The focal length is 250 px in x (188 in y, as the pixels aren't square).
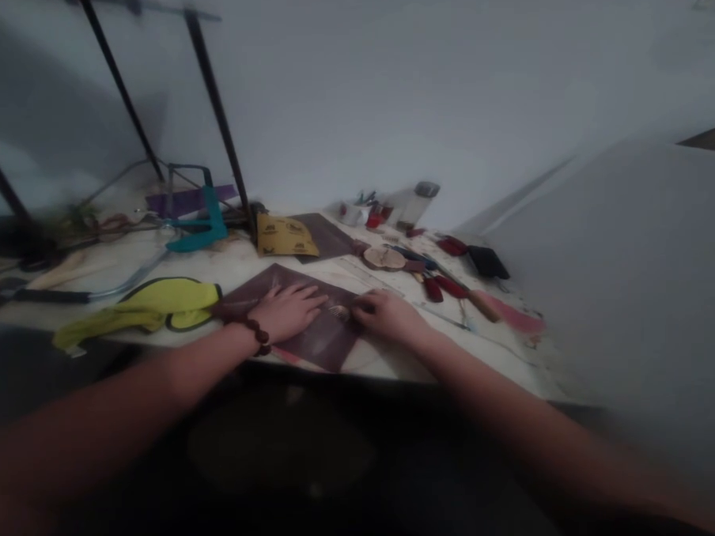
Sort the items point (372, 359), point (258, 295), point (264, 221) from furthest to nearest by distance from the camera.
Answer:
point (264, 221) → point (258, 295) → point (372, 359)

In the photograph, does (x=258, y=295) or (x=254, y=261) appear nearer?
(x=258, y=295)

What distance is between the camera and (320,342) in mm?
434

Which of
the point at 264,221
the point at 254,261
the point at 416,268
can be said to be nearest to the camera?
the point at 254,261

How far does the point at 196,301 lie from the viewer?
1.328 ft

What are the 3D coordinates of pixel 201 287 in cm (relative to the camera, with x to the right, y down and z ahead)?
(-28.1, 4.7, 41.7)

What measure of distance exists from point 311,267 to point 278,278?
0.096m

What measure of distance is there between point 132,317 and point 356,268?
467 mm

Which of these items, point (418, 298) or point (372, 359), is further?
point (418, 298)

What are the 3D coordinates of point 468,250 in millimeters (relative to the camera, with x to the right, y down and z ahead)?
(333, -70, 811)

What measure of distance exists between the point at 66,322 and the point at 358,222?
2.347 feet

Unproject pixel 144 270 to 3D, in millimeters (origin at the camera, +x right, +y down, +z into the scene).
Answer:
(-430, 5, 452)

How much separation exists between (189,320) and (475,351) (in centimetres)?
54.1

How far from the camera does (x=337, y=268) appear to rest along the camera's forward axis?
61.9 cm

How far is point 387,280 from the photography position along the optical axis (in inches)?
24.84

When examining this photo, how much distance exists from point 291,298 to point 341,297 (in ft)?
0.403

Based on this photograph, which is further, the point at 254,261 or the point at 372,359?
the point at 254,261

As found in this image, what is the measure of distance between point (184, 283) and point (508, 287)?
30.33 inches

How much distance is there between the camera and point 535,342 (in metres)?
0.580

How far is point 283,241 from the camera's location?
0.598 meters

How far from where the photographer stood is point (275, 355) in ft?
1.285

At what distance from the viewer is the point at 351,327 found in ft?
1.560

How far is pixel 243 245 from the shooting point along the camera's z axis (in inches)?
23.40
